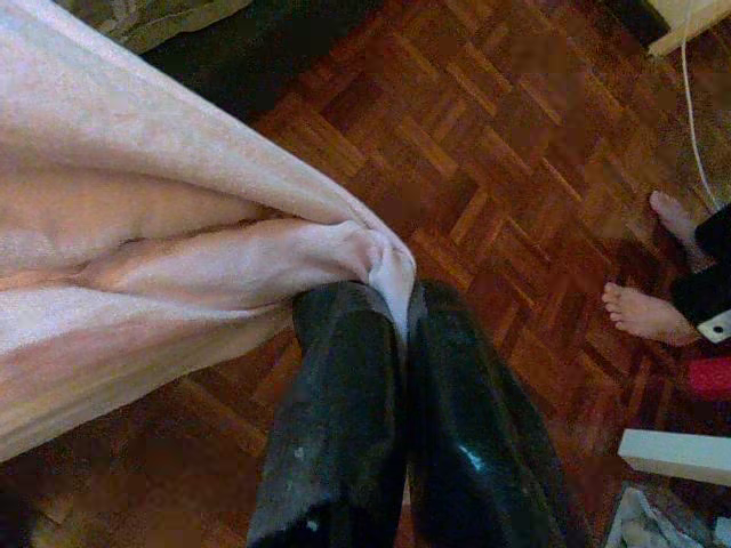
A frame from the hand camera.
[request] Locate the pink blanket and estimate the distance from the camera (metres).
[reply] (170, 263), 0.084 m
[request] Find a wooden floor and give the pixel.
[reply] (491, 148)
